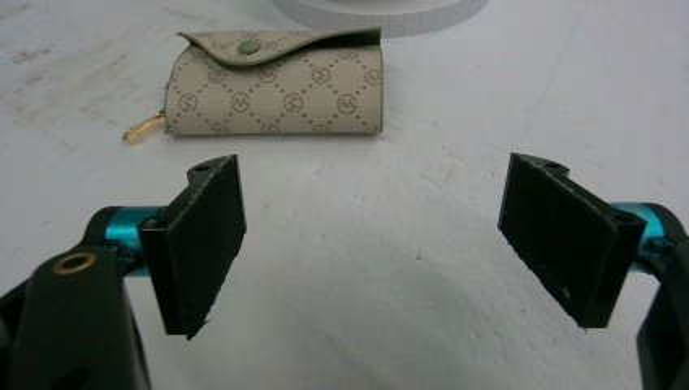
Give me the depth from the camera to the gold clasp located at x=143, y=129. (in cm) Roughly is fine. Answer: Looks like 17 cm.
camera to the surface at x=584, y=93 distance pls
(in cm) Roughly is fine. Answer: Close to 18 cm.
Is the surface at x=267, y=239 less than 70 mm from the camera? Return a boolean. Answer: false
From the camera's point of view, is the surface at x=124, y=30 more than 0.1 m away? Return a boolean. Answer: true
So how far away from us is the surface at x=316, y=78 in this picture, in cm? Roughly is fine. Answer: Around 16 cm.
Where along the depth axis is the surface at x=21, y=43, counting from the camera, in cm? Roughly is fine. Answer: Approximately 24 cm.
